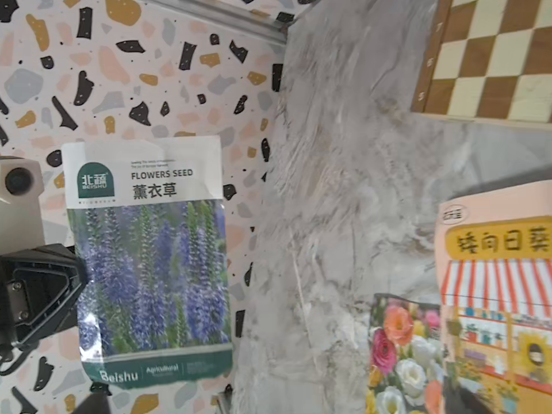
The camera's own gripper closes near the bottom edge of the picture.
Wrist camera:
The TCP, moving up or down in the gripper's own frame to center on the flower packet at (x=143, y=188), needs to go 29 mm down.
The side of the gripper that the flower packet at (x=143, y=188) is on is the left.
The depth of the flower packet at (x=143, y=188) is 263 mm.
